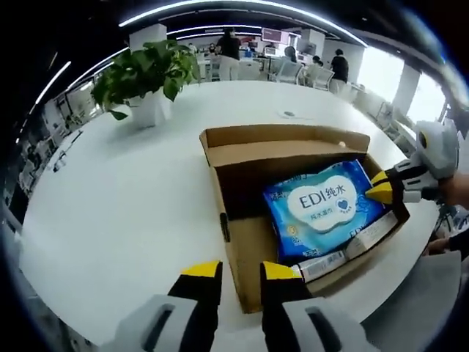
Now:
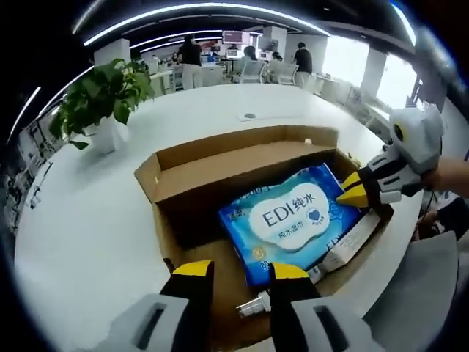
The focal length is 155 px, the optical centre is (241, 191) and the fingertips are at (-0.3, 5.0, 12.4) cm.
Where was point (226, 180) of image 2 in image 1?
[272, 161]
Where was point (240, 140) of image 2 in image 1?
[283, 132]
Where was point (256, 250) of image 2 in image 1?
[290, 228]
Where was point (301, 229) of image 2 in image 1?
[330, 214]
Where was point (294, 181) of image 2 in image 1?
[329, 173]
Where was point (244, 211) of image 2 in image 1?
[284, 193]
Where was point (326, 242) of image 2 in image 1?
[350, 230]
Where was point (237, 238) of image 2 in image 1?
[276, 214]
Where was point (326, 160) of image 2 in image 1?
[358, 158]
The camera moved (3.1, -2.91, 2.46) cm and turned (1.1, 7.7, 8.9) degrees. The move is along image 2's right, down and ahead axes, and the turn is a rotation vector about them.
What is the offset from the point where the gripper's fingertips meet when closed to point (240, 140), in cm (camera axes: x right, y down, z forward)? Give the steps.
Same point in image 1: (283, 132)
Lens distortion: too large to triangulate
Estimated depth ~ 31.1 cm
Right of the camera ~ -0.2 cm
Down from the camera ~ -10.7 cm
Offset = (right, down, depth) - fingertips = (-0.2, -10.7, 31.1) - (-0.3, 5.0, 12.4) = (0.1, -15.7, 18.7) cm
If I closed now, would that point be between the fingertips? no
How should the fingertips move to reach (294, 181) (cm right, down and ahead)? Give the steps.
Same point in image 1: (329, 173)
Lens distortion: too large to triangulate
Estimated depth ~ 20.5 cm
Right of the camera ~ 7.4 cm
Down from the camera ~ -1.4 cm
Offset = (right, down, depth) - fingertips = (7.4, -1.4, 20.5) - (-0.3, 5.0, 12.4) = (7.7, -6.4, 8.1) cm
If I closed now, would that point be between the fingertips? no
